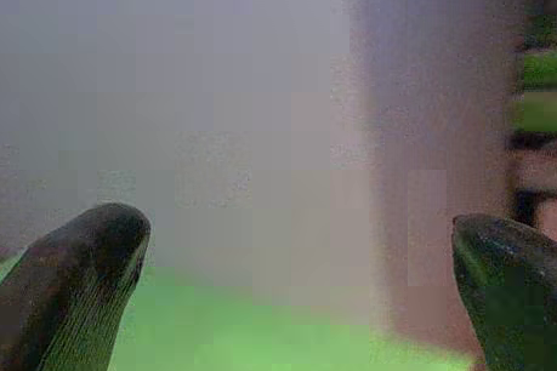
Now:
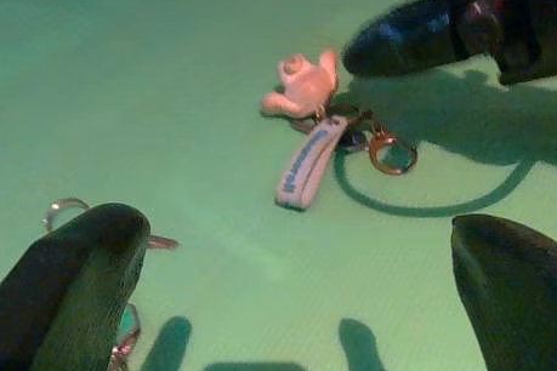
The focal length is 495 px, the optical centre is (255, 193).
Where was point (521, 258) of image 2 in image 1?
on the gripper
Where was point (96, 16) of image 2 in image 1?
hidden
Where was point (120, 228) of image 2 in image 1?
on the gripper
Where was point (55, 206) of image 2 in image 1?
out of view
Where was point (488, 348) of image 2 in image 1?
on the gripper
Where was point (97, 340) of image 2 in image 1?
on the gripper
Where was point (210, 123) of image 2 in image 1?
out of view
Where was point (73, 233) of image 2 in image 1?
on the gripper
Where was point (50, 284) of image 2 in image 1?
on the gripper
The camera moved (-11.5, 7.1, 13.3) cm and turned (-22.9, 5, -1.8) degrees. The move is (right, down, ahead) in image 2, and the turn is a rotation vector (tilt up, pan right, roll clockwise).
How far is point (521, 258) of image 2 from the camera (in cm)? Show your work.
In image 1: it moves with the camera, so can't triangulate
Depth by eye ≈ 7.7 cm
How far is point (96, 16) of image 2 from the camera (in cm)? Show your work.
In image 1: hidden, so can't triangulate
Depth by eye ≈ 36.9 cm
